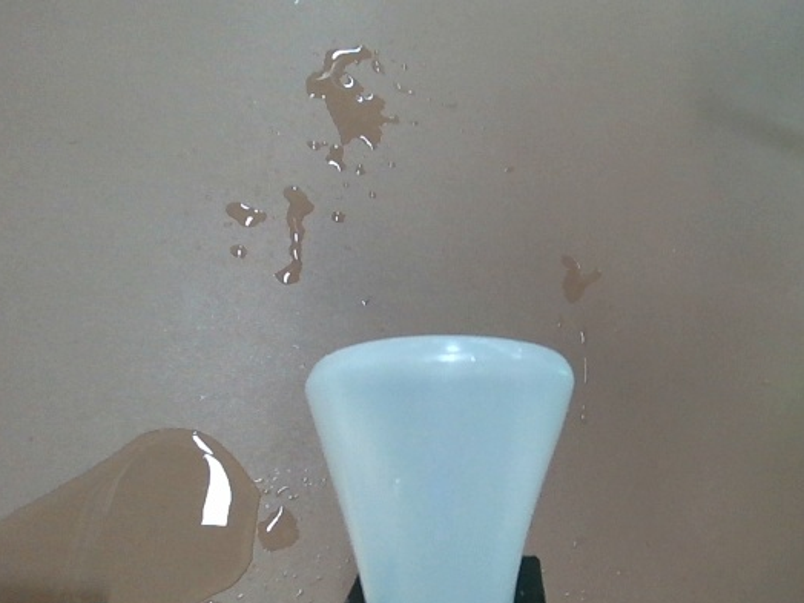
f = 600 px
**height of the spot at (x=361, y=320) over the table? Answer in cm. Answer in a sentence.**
Measured up from the table, the spot at (x=361, y=320) is at 0.0 centimetres.

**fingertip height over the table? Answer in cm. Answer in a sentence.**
The tool tip's height over the table is 17.1 centimetres.

